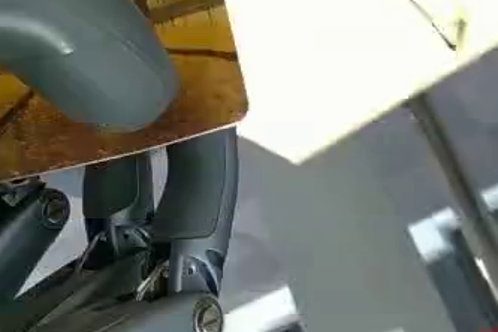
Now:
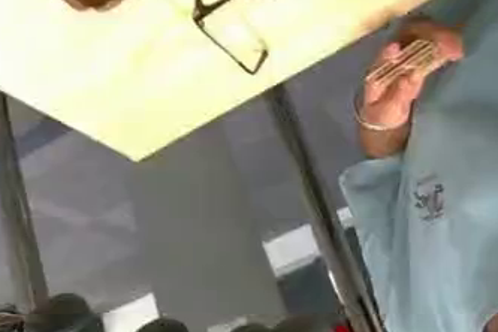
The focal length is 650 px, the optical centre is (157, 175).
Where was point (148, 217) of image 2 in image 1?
[283, 220]
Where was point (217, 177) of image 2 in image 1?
[357, 173]
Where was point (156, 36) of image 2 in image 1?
[334, 12]
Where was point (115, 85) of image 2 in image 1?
[281, 76]
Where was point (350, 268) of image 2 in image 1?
out of view
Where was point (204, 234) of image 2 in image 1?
[347, 236]
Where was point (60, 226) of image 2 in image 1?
hidden
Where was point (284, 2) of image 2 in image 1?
out of view
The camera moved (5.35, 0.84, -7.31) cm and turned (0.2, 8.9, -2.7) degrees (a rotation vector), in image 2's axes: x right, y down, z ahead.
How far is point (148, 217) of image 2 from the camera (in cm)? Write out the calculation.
Match in image 1: (283, 220)
Lens distortion: small
With the camera's turn undone = (283, 220) rotated by (-0.2, -8.9, 2.7) degrees = (178, 225)
Disparity in x = 178 - 148 = 30 px
Pixels from centre = 178 - 157 = 21 px
Depth = (focal length × move right - pixels from centre × move ahead) / disparity = (650 × 5.35 - 21 × (-7.31)) / 30 = (3477.5 - (-153.51)) / 30 = 3631.01 / 30 = 121.0 cm
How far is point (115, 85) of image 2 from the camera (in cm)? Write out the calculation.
Match in image 1: (281, 76)
Lens distortion: small
With the camera's turn undone = (281, 76) rotated by (-0.2, -8.9, 2.7) degrees = (183, 84)
Disparity in x = 183 - 115 = 68 px
Pixels from centre = 183 - 157 = 26 px
Depth = (focal length × move right - pixels from centre × move ahead) / disparity = (650 × 5.35 - 26 × (-7.31)) / 68 = (3477.5 - (-190.06)) / 68 = 3667.56 / 68 = 53.9 cm
